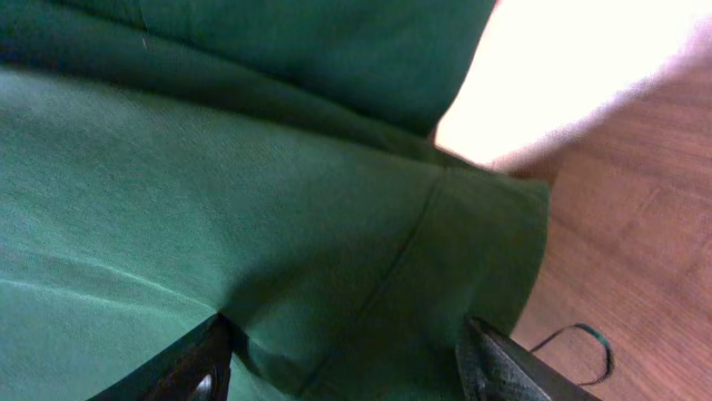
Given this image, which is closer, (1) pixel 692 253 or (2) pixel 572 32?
(1) pixel 692 253

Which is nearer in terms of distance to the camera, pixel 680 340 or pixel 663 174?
pixel 680 340

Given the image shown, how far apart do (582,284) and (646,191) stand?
0.07 m

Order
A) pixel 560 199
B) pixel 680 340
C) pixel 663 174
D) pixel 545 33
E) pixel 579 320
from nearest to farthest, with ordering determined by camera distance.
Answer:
1. pixel 680 340
2. pixel 663 174
3. pixel 579 320
4. pixel 560 199
5. pixel 545 33

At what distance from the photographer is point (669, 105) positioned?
220mm

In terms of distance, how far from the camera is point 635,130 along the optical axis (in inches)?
9.19

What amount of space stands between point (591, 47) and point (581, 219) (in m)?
0.13

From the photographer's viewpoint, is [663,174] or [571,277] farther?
[571,277]

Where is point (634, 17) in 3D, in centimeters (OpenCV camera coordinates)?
(19.6, -12.6, 24.8)

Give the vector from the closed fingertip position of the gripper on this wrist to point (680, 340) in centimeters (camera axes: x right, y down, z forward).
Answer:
(17.8, 4.1, 9.9)

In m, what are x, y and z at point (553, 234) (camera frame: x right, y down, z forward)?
(0.151, 0.026, 0.269)

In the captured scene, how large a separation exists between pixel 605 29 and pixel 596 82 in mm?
41

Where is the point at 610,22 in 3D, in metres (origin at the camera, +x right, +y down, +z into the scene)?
(0.190, -0.130, 0.263)

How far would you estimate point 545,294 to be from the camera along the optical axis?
0.27m

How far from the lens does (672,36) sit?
0.742 ft

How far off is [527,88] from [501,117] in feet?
0.11

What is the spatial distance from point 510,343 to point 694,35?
25.8 cm

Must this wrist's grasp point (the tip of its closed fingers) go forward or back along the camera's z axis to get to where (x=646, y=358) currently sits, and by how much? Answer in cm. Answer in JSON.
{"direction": "forward", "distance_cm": 11.0}

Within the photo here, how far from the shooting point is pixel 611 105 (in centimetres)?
25.0

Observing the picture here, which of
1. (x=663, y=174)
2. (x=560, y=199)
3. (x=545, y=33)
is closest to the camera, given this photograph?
(x=663, y=174)

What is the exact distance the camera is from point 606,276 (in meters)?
0.23

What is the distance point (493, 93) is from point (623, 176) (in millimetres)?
154

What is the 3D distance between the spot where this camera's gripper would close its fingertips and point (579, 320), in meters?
0.22

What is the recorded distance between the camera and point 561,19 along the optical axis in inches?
11.80

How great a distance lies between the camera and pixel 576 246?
0.25 meters

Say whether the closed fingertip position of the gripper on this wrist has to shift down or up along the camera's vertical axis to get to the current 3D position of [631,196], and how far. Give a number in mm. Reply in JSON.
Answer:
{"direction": "up", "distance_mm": 37}

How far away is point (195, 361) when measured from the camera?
7.2cm
